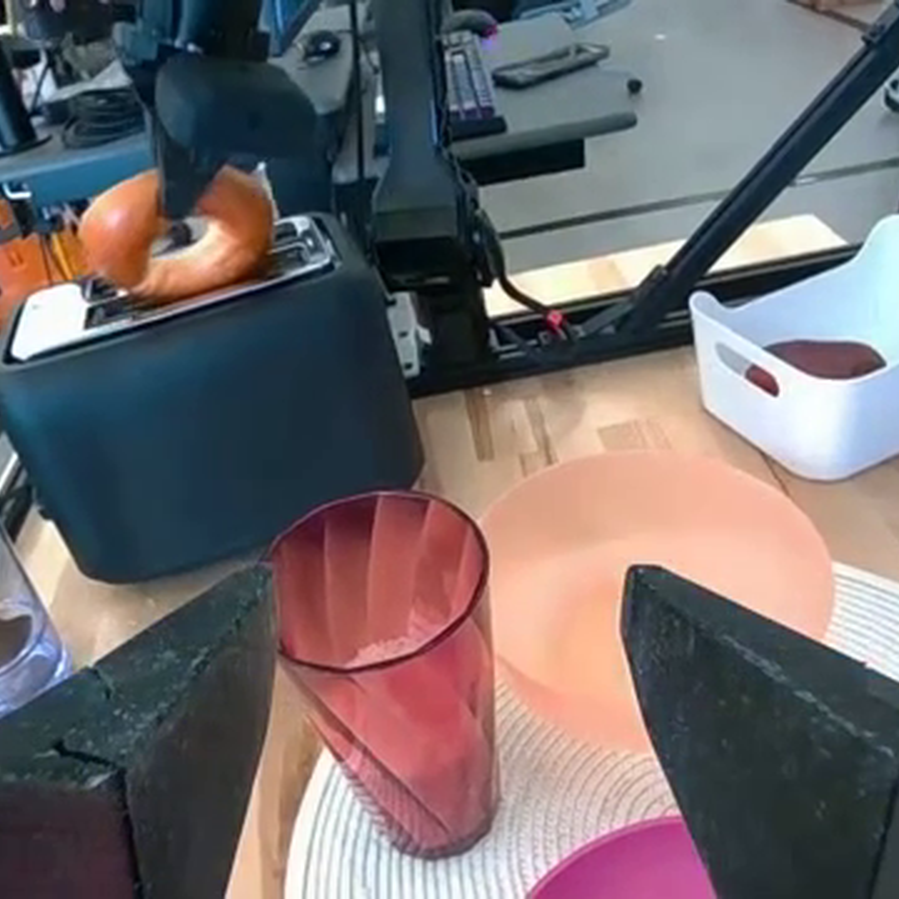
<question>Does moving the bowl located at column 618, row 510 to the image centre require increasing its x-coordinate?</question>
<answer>No.</answer>
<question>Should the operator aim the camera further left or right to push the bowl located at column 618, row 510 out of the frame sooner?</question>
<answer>Left.</answer>
